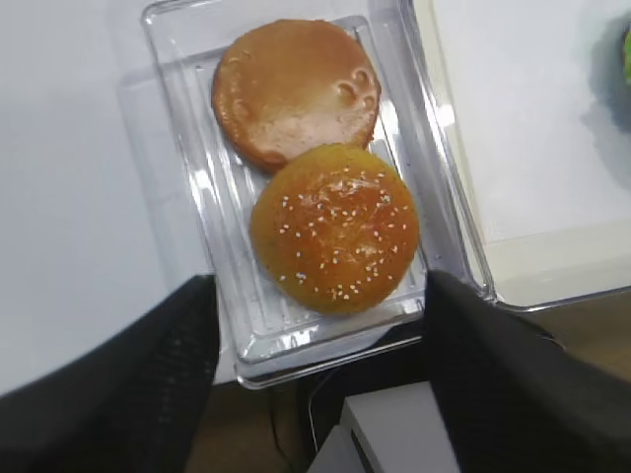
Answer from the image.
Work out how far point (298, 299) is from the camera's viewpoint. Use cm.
25.9 cm

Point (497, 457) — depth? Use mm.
79 mm

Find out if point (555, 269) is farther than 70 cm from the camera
no

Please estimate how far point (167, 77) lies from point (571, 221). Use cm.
26.1 cm

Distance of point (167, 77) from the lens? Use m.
0.297 m

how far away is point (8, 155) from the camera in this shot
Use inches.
11.5 in

